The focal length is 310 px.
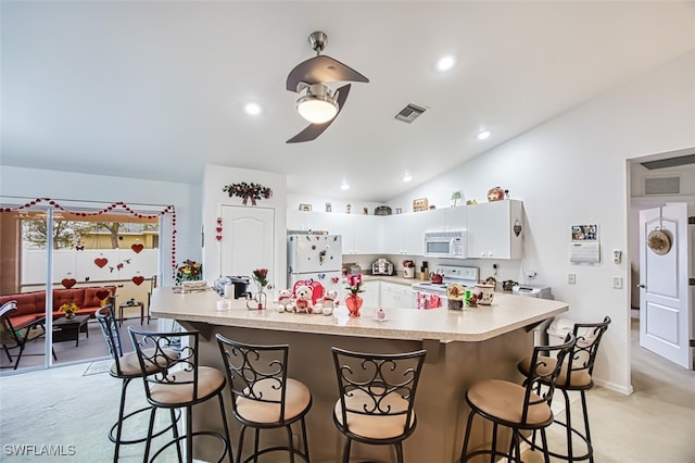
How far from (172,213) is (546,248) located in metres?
5.24

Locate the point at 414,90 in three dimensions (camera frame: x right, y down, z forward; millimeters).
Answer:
(641, -1350, 2979)

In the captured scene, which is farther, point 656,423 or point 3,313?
point 3,313

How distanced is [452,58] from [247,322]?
2573mm

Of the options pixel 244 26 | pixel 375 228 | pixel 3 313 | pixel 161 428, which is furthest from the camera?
pixel 375 228

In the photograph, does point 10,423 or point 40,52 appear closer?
point 40,52

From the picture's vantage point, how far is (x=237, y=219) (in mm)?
4223

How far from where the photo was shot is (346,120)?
3.42m

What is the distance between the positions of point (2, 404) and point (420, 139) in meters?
5.25

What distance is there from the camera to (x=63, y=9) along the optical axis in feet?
6.27

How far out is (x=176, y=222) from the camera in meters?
4.78

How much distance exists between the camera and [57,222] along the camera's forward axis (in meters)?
4.11

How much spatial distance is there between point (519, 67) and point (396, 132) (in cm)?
137

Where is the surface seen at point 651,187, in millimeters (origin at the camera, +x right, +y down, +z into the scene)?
(3509, -508, 3588)

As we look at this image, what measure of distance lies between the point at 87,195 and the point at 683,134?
6760 millimetres

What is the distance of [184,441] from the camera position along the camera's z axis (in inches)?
95.1

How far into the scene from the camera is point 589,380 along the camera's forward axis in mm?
2029

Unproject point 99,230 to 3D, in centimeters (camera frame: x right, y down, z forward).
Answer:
(-351, -1, 439)

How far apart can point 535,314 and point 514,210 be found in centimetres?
233

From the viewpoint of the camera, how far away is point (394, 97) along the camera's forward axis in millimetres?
3062

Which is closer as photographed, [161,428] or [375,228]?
[161,428]

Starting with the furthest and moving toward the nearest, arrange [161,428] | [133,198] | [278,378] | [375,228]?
[375,228]
[133,198]
[161,428]
[278,378]

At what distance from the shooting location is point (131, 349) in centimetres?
454
